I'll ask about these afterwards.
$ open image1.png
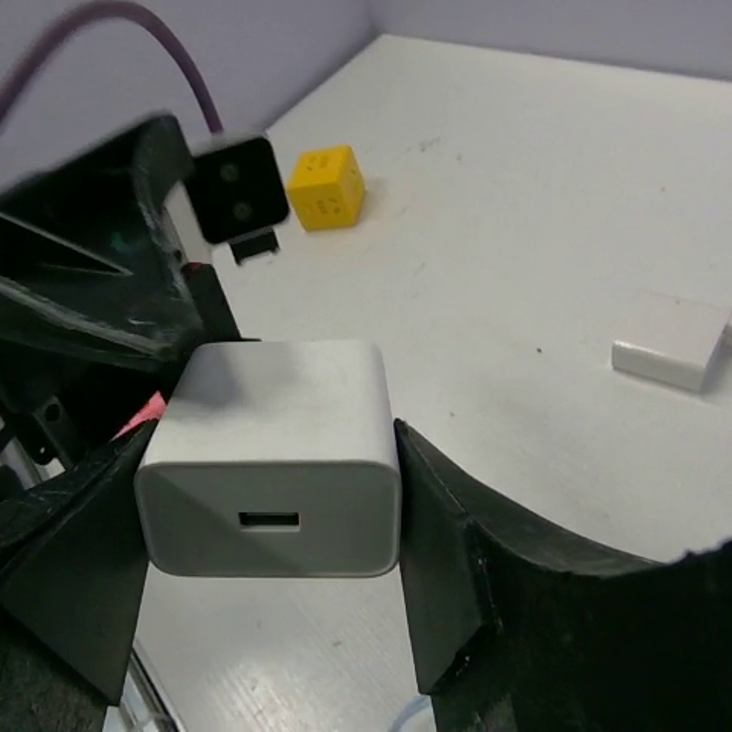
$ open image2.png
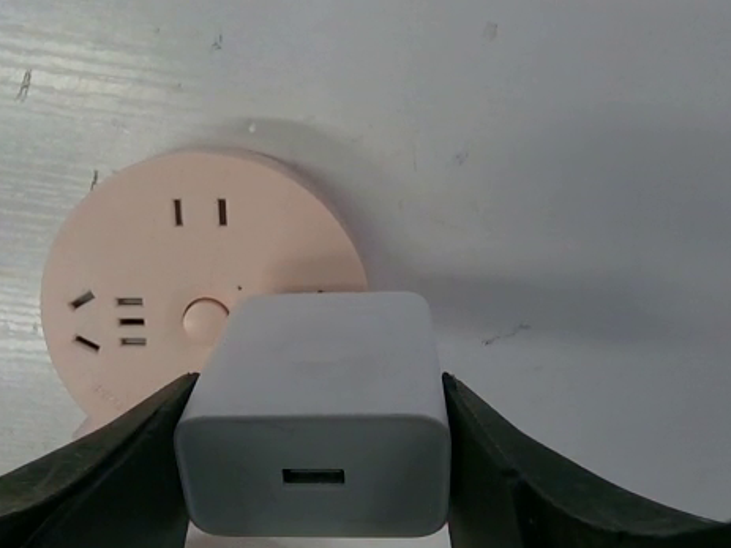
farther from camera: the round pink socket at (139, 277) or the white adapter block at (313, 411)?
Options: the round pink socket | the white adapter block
the round pink socket
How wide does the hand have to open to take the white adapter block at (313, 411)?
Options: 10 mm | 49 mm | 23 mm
49 mm
